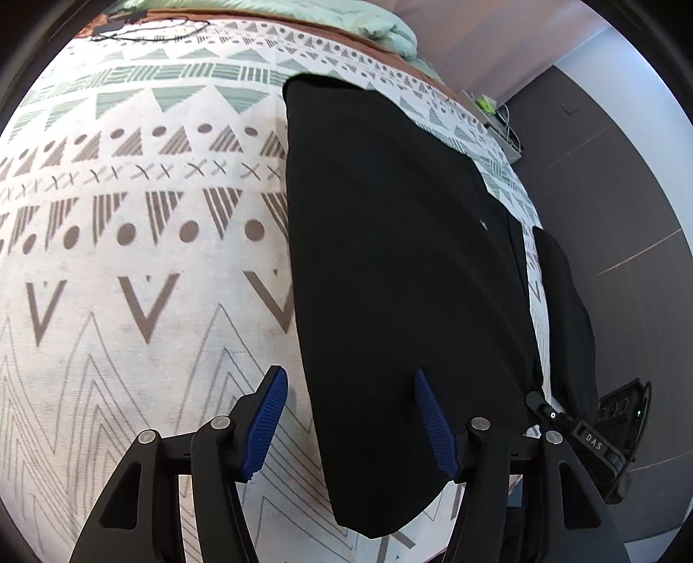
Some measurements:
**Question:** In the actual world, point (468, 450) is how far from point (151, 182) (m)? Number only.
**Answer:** 0.232

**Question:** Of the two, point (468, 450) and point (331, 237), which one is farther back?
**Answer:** point (331, 237)

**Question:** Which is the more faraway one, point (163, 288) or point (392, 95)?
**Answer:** point (392, 95)

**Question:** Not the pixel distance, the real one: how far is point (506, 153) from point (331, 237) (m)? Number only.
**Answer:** 1.696

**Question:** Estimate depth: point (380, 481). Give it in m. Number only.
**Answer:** 0.111

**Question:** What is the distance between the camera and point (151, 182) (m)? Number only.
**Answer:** 0.139

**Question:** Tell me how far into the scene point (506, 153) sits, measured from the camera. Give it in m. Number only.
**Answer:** 1.232

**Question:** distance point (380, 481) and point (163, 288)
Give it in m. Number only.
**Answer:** 0.157

